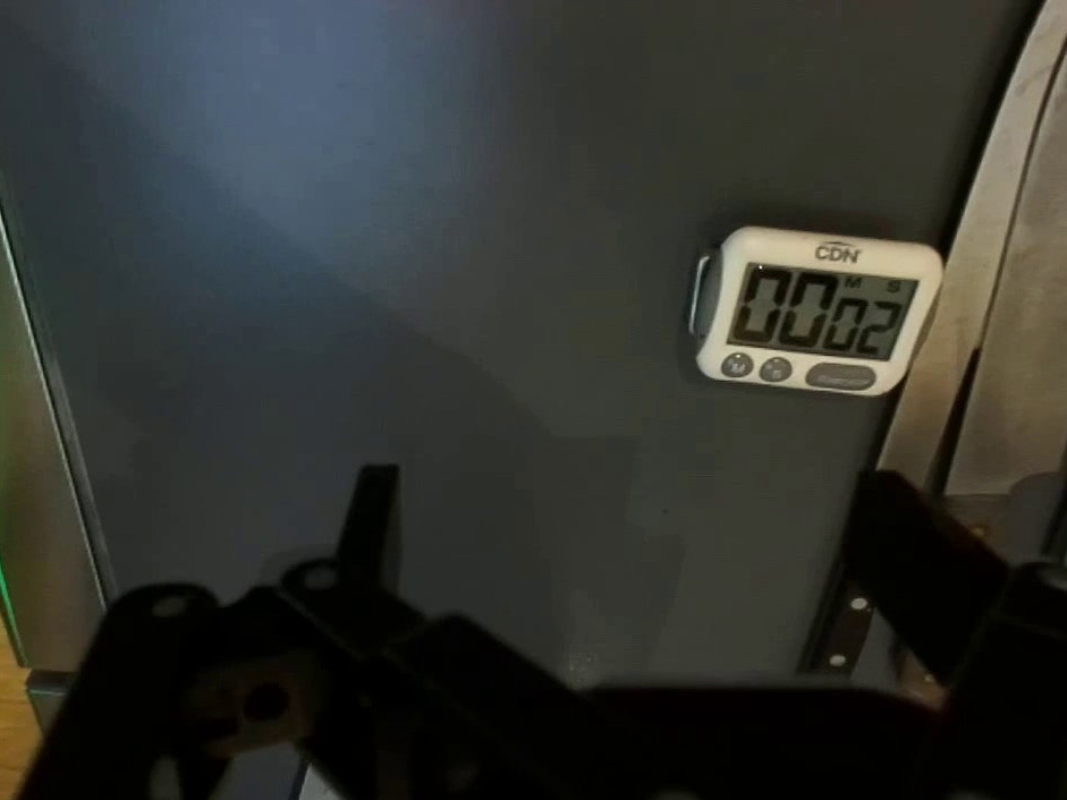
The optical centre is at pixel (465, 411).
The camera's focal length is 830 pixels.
Where would the oval grey button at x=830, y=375 be in the camera's coordinate system (x right, y forward, z up)? Give x, y, z in centimetres.
=> 14.2, 32.5, 1.4
Where would the white CDN digital timer be in the camera's coordinate system (x right, y forward, z up)? Give x, y, z in centimetres.
=> 12.9, 31.2, 4.1
